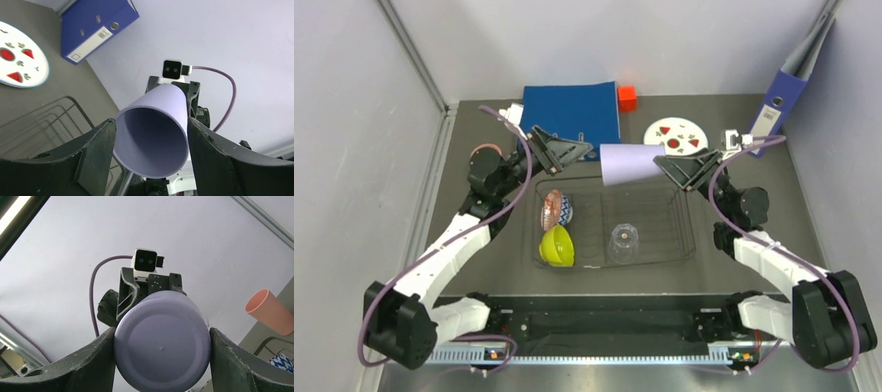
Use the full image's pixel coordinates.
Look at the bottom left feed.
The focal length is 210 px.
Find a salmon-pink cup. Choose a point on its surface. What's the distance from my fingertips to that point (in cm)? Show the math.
Where the fingertips would meet: pixel (165, 331), depth ≈ 14.9 cm
Salmon-pink cup: pixel (271, 312), depth ≈ 55.3 cm
Ahead = object depth - fingertip depth = 55.3 - 14.9 = 40.4 cm
Right of the fingertips ≈ 27.4 cm
Down from the fingertips ≈ 0.4 cm
Distance = √(ahead² + right² + down²) = √(40.4² + 27.4² + 0.4²) = 48.8 cm
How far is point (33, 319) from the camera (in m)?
0.84
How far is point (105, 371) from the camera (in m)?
0.11
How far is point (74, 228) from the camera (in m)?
0.82
